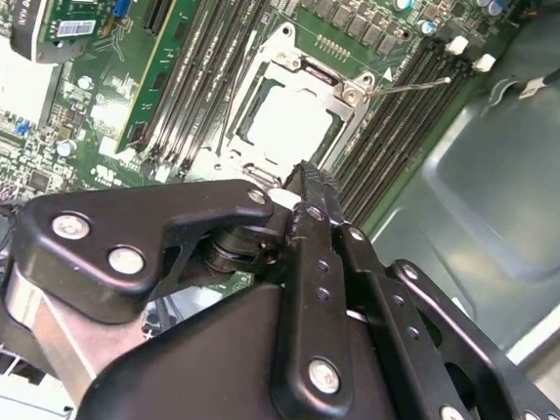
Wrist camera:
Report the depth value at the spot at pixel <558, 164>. Depth: 16.4 centimeters.
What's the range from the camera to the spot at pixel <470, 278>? Approximately 18.0 centimeters.
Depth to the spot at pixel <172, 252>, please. 9.4 centimeters, roughly.
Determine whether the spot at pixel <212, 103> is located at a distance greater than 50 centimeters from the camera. No
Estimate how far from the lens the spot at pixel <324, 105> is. Around 23.3 centimeters.
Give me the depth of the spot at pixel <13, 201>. 26.7 centimeters.
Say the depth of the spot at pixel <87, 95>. The spot at pixel <87, 95> sits about 23.6 centimeters away.
